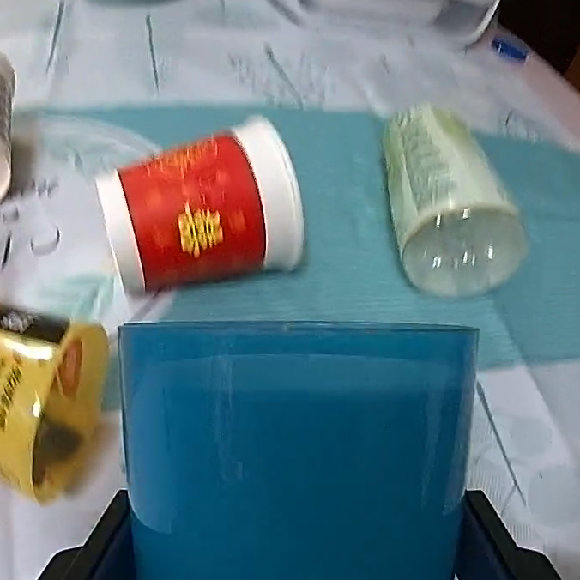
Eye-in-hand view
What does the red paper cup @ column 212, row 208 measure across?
Approximately 7.8 cm.
